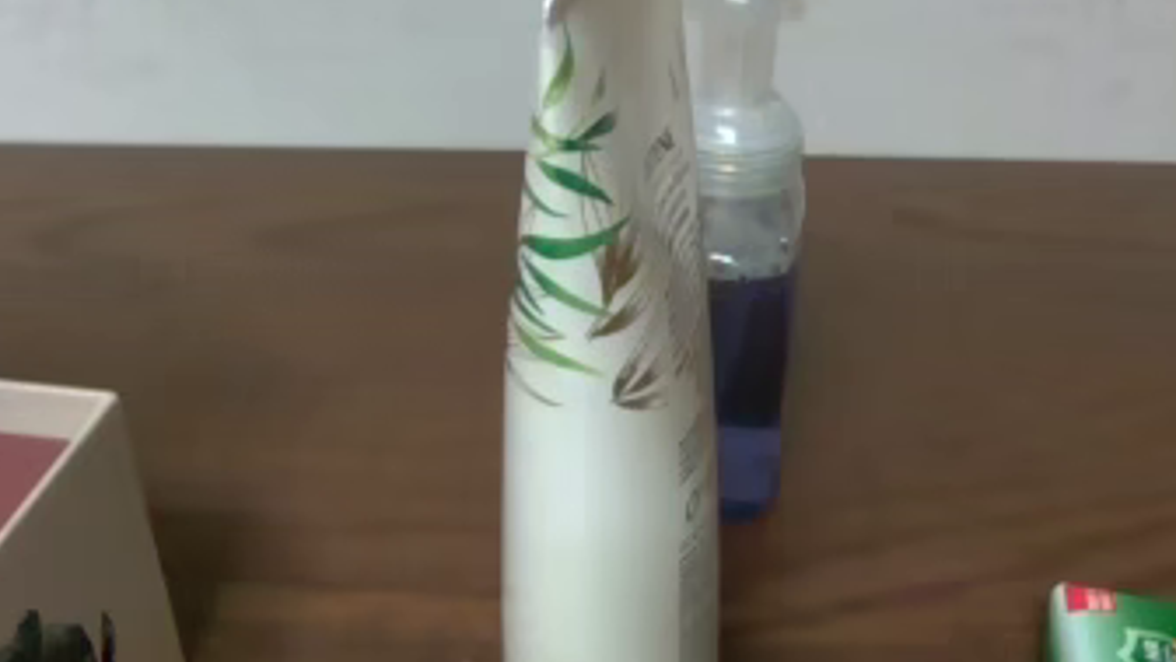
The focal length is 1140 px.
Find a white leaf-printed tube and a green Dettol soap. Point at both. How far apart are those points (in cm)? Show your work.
White leaf-printed tube: pixel (610, 404), depth ≈ 20.1 cm
Green Dettol soap: pixel (1139, 653), depth ≈ 29.1 cm
Difference across the image ≈ 15.0 cm
Depth difference = 29.1 − 20.1 = 9.0 cm
Distance = √(difference across the image² + depth difference²) = √(15.0² + 9.0²) = 17.5 cm
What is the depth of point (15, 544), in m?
0.224
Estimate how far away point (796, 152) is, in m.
0.329
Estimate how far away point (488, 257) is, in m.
0.508
